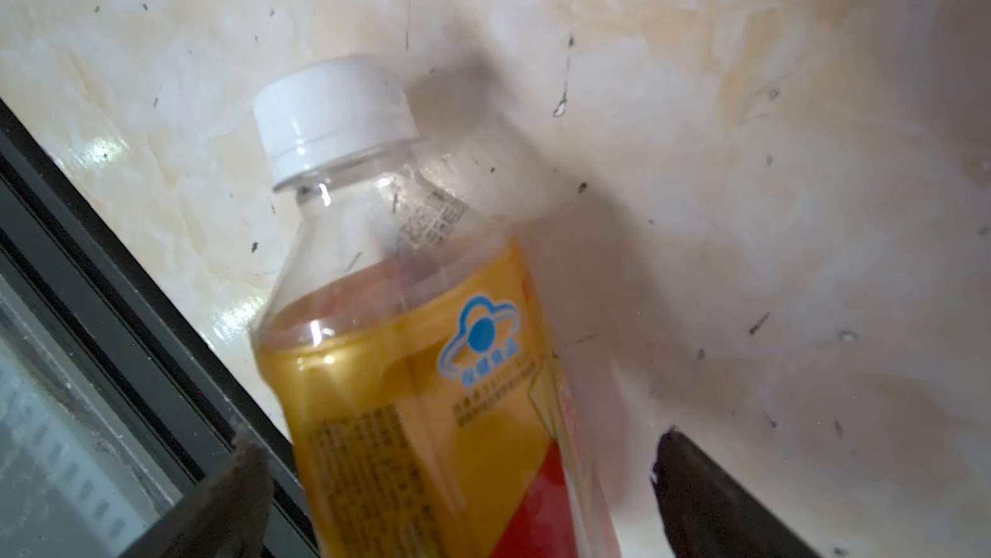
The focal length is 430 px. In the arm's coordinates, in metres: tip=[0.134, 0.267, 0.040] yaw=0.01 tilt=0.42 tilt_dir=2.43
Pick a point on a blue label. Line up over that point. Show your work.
Blue label: pixel (481, 347)
Going straight down, the gripper lands at: (456, 459)
Error right in the picture ≈ 0.009 m
Error up in the picture ≈ 0.034 m
Picture right, in the arm's axes = (cos(yaw), sin(yaw)) = (cos(0.01), sin(0.01)) = (1.000, 0.010)
Picture up, in the arm's axes = (-sin(yaw), cos(yaw)) = (-0.010, 1.000)
Move = error right × picture right + error up × picture up = 0.009 × (1.000, 0.010) + 0.034 × (-0.010, 1.000) = (0.009, 0.034) m
Target = tip + move = (0.134, 0.267) + (0.009, 0.034) = (0.143, 0.301) m
Distance to move = √(0.009² + 0.034²) = 0.035 m
Lined up to begin with (within 0.02 m)? 0.035 ≥ 0.02, so no
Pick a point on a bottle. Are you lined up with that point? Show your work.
Bottle: pixel (409, 365)
Going straight down, the gripper lands at: (456, 459)
Error right in the picture ≈ 0.000 m
Error up in the picture ≈ 0.034 m
Picture right, in the arm's axes = (cos(yaw), sin(yaw)) = (cos(0.01), sin(0.01)) = (1.000, 0.010)
Picture up, in the arm's axes = (-sin(yaw), cos(yaw)) = (-0.010, 1.000)
Move = error right × picture right + error up × picture up = 0.000 × (1.000, 0.010) + 0.034 × (-0.010, 1.000) = (0.000, 0.034) m
Target = tip + move = (0.134, 0.267) + (0.000, 0.034) = (0.134, 0.301) m
Distance to move = √(0.000² + 0.034²) = 0.034 m
Lined up (within 0.02 m)? 0.034 ≥ 0.02, so no
